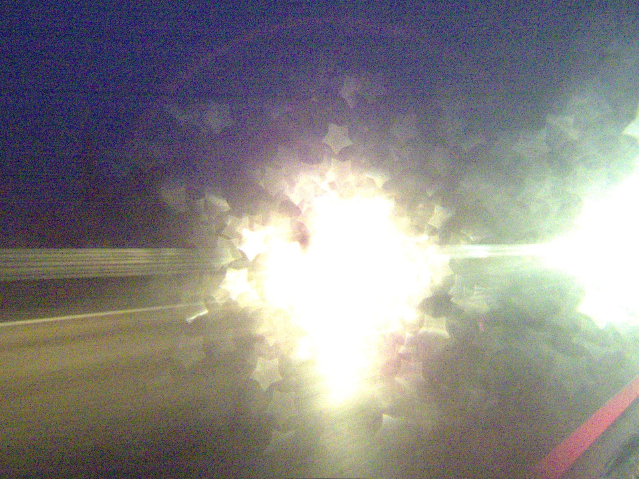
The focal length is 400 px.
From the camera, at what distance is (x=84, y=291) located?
33.7ft

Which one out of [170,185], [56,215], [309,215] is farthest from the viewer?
[309,215]

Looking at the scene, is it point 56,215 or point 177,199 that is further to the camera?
point 177,199

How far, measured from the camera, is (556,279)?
1384 centimetres

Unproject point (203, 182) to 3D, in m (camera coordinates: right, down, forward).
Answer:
(-4.93, -2.33, 16.93)

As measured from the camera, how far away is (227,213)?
1808cm

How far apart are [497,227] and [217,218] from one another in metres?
23.4

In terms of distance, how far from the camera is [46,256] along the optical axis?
32.3 ft

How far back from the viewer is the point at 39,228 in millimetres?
12592

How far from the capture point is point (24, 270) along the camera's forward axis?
961 centimetres

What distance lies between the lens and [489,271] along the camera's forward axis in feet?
55.8

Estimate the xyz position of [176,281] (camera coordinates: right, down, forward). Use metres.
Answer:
(-4.22, 1.19, 11.83)

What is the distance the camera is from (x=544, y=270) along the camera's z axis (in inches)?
683

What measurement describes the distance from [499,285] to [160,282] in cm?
1018

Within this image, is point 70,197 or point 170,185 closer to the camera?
point 70,197

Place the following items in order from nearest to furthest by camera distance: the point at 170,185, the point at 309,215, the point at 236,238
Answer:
the point at 170,185
the point at 236,238
the point at 309,215

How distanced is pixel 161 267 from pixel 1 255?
361cm

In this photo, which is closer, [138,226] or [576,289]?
[576,289]

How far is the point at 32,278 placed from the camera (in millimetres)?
9741

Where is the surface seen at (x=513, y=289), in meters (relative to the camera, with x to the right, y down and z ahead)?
(5.55, 1.37, 11.25)

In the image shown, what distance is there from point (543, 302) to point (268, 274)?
873cm

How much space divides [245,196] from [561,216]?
3616 centimetres

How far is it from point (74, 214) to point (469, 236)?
78.0 feet
